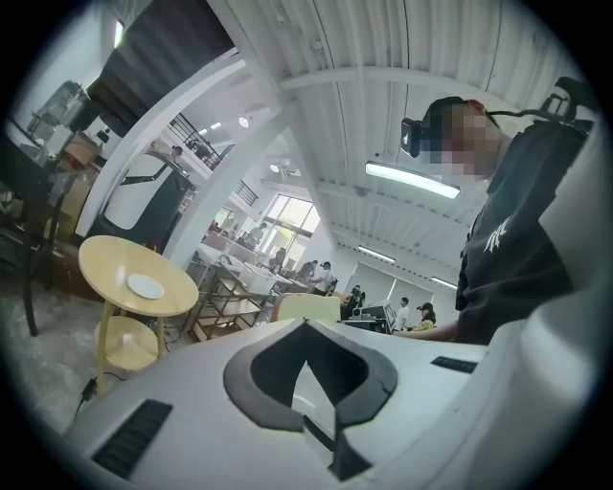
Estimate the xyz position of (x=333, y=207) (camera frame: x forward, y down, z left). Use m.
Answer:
(3.349, -0.947, -0.660)

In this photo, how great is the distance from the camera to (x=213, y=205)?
1116 mm

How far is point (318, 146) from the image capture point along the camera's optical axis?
190.5 cm

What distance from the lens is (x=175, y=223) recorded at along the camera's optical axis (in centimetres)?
127.0

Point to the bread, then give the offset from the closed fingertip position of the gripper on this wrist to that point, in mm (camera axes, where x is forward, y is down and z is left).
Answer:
[306, 309], offset (95, 41, 7)

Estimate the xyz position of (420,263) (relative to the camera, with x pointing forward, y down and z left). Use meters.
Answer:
(3.201, 0.444, -3.007)

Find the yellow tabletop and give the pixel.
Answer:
(182, 305)

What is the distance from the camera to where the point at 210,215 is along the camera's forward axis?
1127 mm

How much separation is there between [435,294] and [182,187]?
5.724 meters

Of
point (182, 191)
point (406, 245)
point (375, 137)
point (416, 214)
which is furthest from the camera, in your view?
point (406, 245)

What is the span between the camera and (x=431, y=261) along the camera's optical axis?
3.099 meters

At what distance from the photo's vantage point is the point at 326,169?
230.4 cm

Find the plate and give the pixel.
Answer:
(147, 285)

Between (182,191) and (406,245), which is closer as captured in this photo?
(182,191)

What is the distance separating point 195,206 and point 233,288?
0.766m

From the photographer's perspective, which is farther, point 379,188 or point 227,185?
point 379,188

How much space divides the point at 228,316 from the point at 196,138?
6906 mm

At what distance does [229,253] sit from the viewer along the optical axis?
5.350 feet

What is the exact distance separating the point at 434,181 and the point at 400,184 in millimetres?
680

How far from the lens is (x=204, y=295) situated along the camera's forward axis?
1063 mm
